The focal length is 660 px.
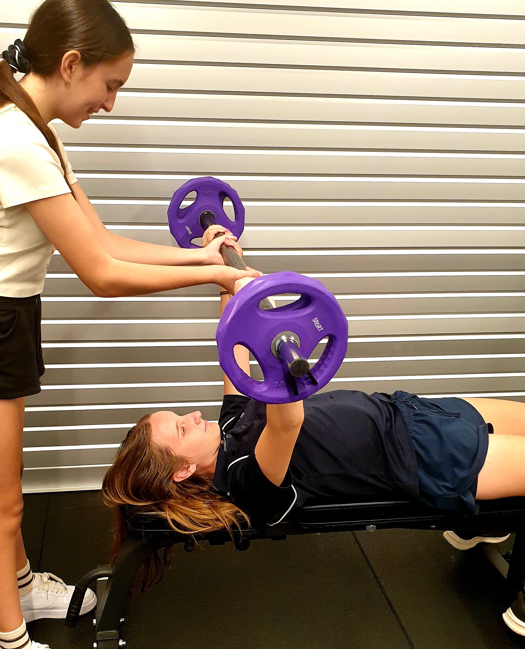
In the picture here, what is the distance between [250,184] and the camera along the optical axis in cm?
239

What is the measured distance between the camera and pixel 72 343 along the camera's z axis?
8.17 feet

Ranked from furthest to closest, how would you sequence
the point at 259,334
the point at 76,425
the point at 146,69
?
1. the point at 76,425
2. the point at 146,69
3. the point at 259,334

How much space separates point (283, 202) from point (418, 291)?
673 mm

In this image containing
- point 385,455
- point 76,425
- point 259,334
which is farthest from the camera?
point 76,425

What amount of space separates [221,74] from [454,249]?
3.68 ft

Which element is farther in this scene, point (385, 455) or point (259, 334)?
point (385, 455)

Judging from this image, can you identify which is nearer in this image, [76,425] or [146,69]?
[146,69]

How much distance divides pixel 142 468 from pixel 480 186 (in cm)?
166

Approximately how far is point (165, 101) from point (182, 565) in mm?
1619

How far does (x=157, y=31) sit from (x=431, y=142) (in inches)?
41.1

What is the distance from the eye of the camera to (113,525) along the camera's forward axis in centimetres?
248

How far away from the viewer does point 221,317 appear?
54.3 inches

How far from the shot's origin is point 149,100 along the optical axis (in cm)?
222

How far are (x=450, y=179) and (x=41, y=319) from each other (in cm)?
161

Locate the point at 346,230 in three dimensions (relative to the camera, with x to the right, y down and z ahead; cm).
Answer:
(32, -36, 252)

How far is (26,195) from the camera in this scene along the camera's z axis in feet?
4.64

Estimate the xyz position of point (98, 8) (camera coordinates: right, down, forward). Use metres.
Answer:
(-0.37, -0.70, 1.48)

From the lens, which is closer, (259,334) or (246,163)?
(259,334)

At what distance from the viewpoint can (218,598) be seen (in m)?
2.18

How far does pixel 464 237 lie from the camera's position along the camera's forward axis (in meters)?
2.61

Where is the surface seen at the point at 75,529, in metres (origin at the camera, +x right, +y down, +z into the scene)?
(-0.71, 0.78, 2.47)

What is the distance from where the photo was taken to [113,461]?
234cm
